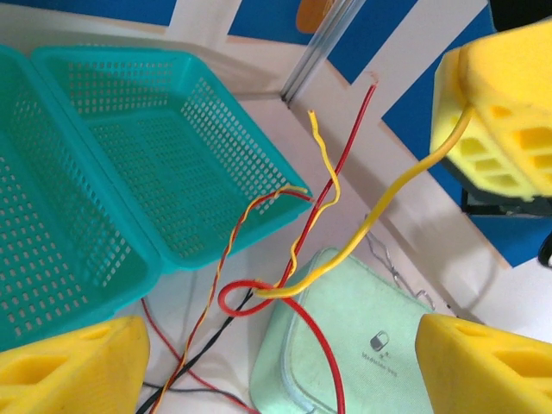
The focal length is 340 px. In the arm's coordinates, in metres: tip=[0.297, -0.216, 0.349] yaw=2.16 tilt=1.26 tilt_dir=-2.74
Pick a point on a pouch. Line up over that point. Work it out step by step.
Pouch: at (371, 320)
Going straight down, the gripper lands: below the picture
Error right in the picture ≈ 0.275 m
Error up in the picture ≈ 0.165 m
Picture right, in the arm's axes = (cos(yaw), sin(yaw)) = (cos(2.16), sin(2.16)) = (-0.556, 0.831)
Picture up, in the arm's axes = (-sin(yaw), cos(yaw)) = (-0.831, -0.556)
Move = error right × picture right + error up × picture up = 0.275 × (-0.556, 0.831) + 0.165 × (-0.831, -0.556) = (-0.290, 0.137) m
Goal = tip + move = (0.297, -0.216) + (-0.290, 0.137) = (0.007, -0.079) m
Distance to move = √((-0.290)² + 0.137²) = 0.321 m
Lined up before the move (within 0.02 m)? 0.321 ≥ 0.02, so no
